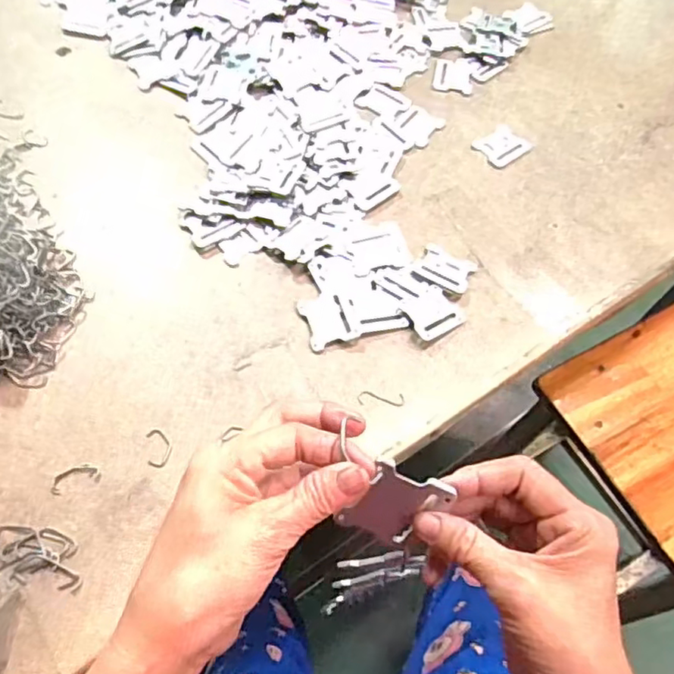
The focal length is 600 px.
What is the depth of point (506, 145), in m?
0.640
